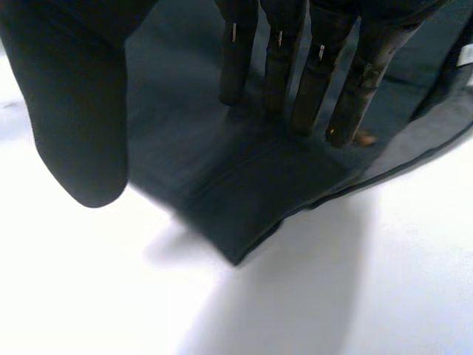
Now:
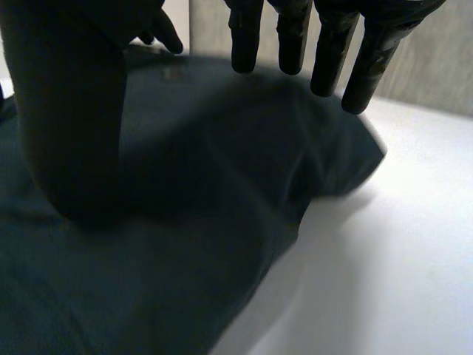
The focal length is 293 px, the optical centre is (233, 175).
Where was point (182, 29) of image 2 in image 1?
out of view
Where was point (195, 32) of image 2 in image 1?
out of view
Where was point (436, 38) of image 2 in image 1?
out of view
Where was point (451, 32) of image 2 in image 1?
out of view
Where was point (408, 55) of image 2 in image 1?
out of view
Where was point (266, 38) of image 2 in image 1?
out of view
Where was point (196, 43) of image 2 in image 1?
out of view
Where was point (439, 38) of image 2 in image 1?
out of view
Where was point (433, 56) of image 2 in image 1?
out of view
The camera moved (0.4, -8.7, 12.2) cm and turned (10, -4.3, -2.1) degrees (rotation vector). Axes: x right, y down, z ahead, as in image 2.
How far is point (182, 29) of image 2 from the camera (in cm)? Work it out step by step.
Same point in image 1: out of view, so can't triangulate
Depth by eye ≈ 82.0 cm
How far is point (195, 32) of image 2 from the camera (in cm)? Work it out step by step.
Same point in image 1: out of view, so can't triangulate
Depth by eye ≈ 84.4 cm
